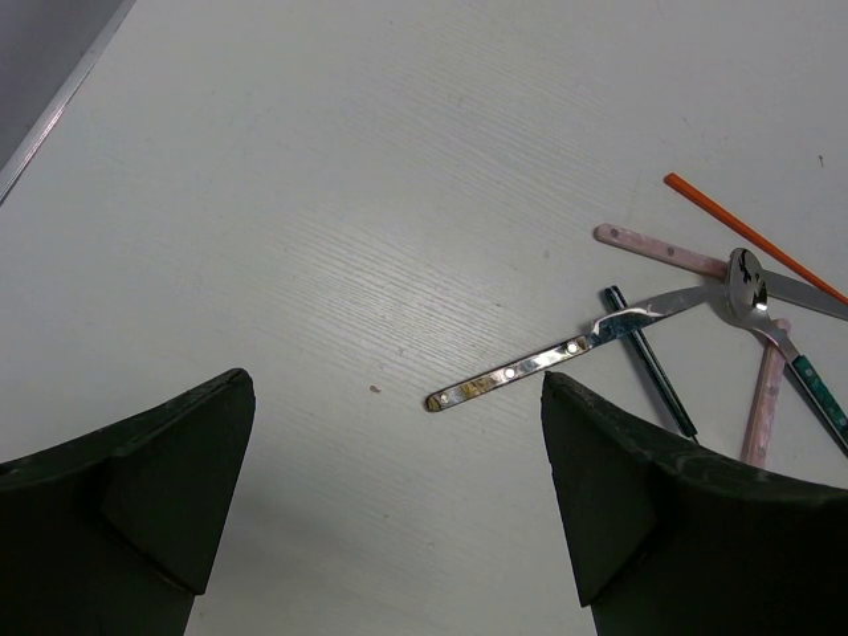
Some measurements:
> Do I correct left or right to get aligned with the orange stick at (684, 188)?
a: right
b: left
a
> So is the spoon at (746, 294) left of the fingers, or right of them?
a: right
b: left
a
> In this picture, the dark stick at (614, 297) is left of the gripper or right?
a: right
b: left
a
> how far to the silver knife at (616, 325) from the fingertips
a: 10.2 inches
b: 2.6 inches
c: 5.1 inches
a
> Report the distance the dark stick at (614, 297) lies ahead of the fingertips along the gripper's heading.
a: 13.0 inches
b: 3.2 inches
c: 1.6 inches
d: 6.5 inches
d
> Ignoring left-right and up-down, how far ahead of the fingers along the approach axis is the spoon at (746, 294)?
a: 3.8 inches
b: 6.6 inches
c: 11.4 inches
b
